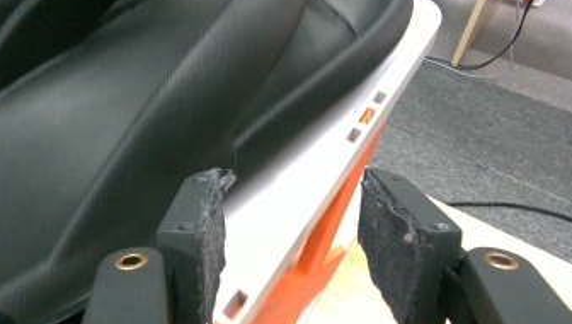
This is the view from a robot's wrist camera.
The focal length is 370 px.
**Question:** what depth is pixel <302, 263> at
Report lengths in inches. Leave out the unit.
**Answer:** 7.6

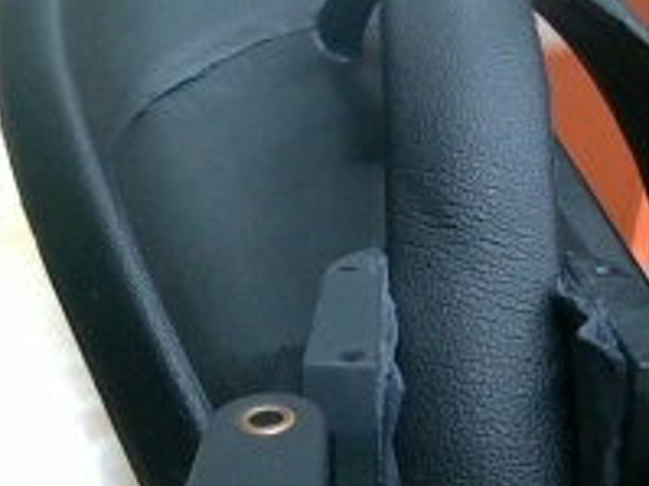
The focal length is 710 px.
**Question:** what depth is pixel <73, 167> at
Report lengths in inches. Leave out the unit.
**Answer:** 4.3

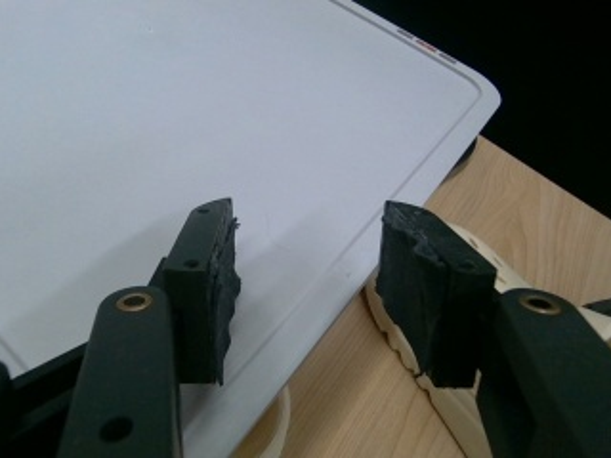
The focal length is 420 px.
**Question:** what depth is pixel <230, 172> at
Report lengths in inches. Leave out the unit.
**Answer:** 5.4

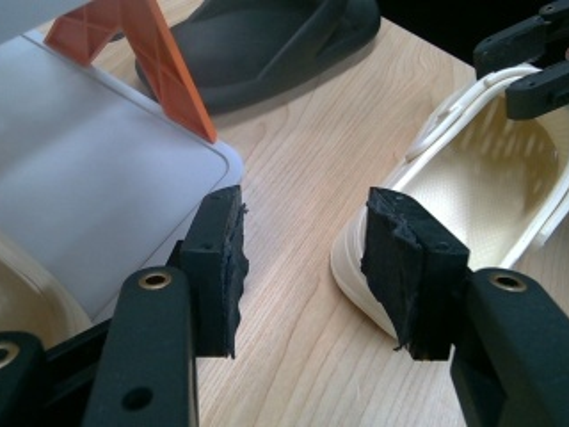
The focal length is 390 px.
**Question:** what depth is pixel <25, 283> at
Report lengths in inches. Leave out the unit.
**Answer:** 5.0

